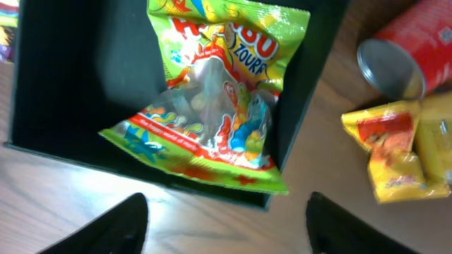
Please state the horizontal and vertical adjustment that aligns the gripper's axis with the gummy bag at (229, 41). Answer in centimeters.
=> Right by 0.4 cm, then up by 5.7 cm.
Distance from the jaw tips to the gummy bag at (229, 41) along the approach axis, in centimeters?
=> ~12.3 cm.
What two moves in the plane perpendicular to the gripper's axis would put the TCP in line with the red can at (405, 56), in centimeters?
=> Right by 13.9 cm, then up by 4.7 cm.
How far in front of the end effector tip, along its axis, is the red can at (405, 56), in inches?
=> ~4.3 in.
